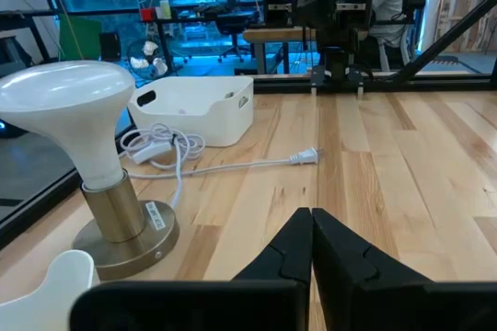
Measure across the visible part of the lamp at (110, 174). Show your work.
Actual size ≈ 18.3 cm
Opposite edges: (44, 65), (161, 258)
Size in the image = √((161 − 44)² + (258 − 65)²) = 226 px
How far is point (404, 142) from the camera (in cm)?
46.9
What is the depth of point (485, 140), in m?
0.461
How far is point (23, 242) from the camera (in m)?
0.313
